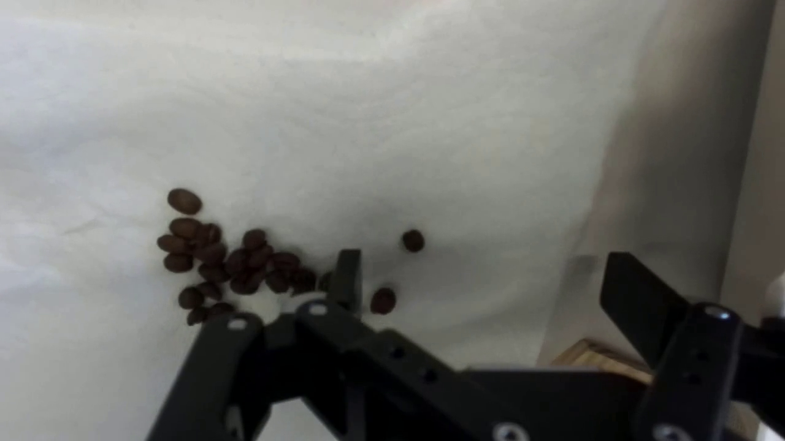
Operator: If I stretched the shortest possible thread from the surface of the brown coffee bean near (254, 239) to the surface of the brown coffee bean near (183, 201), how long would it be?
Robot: 1.7 centimetres
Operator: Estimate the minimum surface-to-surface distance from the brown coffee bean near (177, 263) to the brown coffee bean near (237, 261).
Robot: 1.2 centimetres
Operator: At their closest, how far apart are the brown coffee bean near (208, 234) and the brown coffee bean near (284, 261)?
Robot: 1.8 centimetres
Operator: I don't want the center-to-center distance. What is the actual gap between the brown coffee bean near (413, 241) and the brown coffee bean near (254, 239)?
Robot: 4.8 centimetres
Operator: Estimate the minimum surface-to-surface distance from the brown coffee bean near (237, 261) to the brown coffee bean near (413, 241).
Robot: 5.4 centimetres
